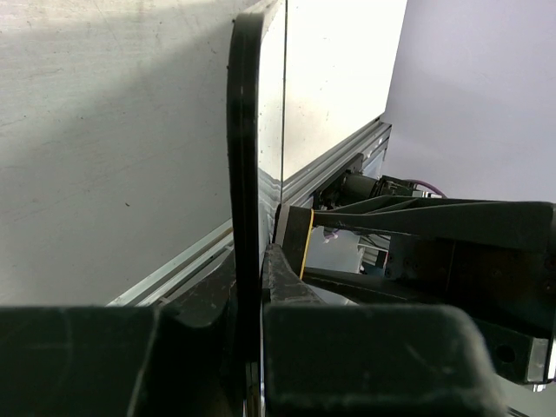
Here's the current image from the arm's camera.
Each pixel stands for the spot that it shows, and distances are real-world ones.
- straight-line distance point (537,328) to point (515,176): 70.5 centimeters
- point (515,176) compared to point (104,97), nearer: Point (104,97)
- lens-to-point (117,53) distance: 19.0 centimeters
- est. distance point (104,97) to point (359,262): 95.1 centimeters
